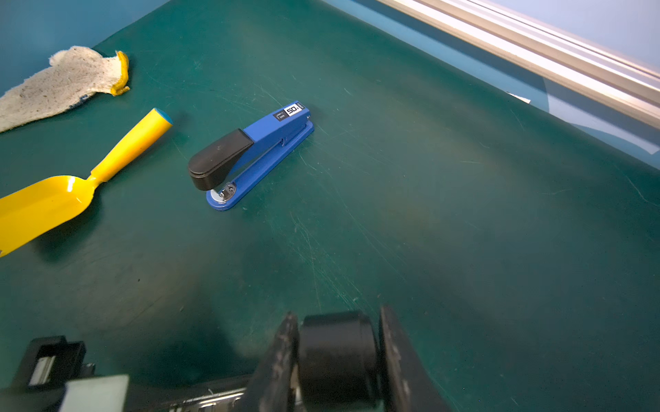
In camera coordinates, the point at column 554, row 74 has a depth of 24.7cm.
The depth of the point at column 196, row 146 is 29.9cm.
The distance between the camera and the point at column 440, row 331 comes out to 21.2cm.
